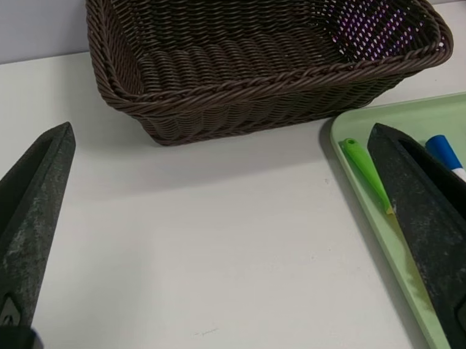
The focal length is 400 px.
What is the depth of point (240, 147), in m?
0.386
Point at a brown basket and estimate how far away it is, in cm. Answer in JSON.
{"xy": [264, 31], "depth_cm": 47.2}
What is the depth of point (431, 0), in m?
0.511
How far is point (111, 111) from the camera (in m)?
0.424
